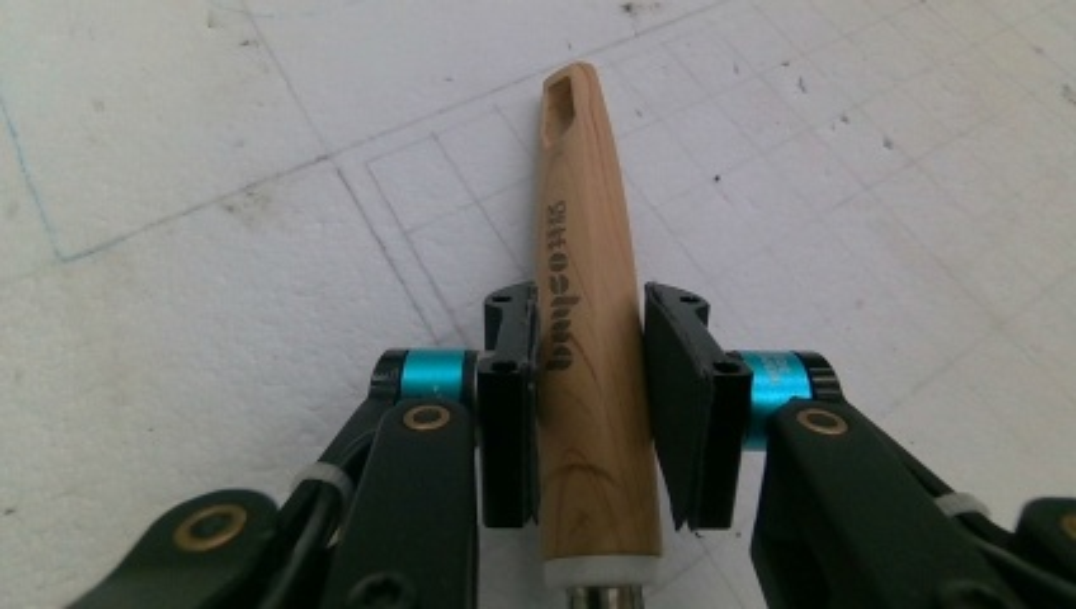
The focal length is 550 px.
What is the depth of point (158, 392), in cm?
11.6
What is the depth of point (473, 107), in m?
0.15
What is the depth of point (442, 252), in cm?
13.5
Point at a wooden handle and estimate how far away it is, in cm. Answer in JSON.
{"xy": [595, 452], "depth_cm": 8.2}
